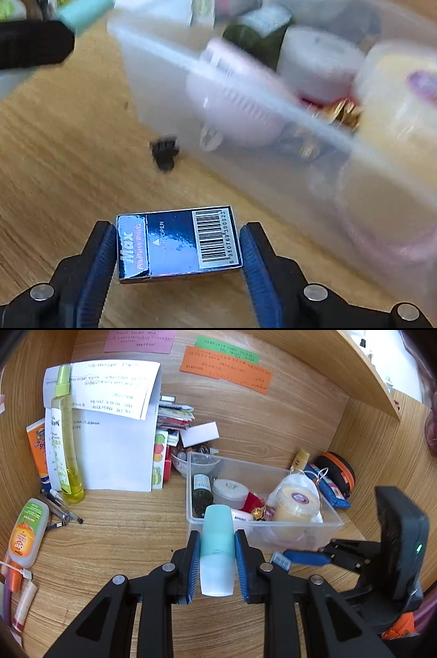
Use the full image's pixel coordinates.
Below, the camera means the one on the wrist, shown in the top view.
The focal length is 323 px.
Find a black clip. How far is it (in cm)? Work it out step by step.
Location: (164, 153)
Edge pixels: (162, 137), (169, 171)
Span in pixels = sqrt((169 - 162)^2 + (171 - 137)^2) = 35 px
Actual span ≈ 2.0 cm
Distance = focal length * actual span / span in pixels = 323 * 2.0 / 35 = 18.5 cm
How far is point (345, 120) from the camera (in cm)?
15.6
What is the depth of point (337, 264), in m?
0.141
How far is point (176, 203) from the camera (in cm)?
17.3
